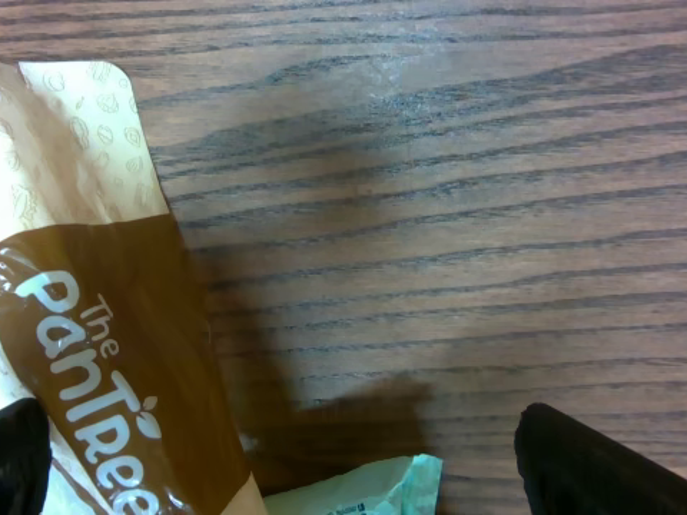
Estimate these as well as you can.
which is nearer, the surface at (209,292) or the surface at (47,437)
The surface at (47,437) is closer.
The surface at (42,276) — depth (mm)?
About 85 mm from the camera.
How far into the scene is the surface at (547,459), counting from the camera (mm)?
It's 88 mm away.
Report the depth value at the surface at (404,469). Measure in mm.
Maybe 129 mm.
If you measured straight from the surface at (47,437) to the surface at (547,459) with a ruler, what would you get (mm)?
It comes to 97 mm.
Please tell me the depth of the surface at (255,346) as seen from the camera. Measure in mm.
Somewhere near 141 mm.
How far does the surface at (551,72) lie from the point of view of this shot (mm)?
Looks like 129 mm.
